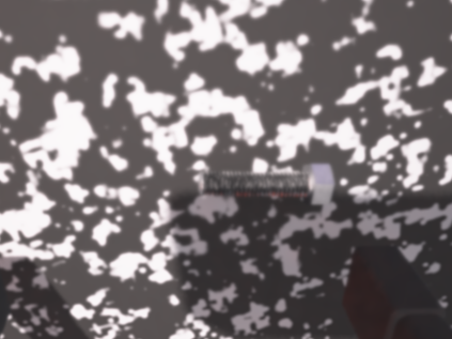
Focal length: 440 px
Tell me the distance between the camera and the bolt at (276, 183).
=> 3 inches
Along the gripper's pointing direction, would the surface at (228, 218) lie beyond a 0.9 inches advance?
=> No
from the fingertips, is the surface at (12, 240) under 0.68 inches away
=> No
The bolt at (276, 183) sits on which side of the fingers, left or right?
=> Right
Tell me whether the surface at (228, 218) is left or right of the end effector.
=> Right
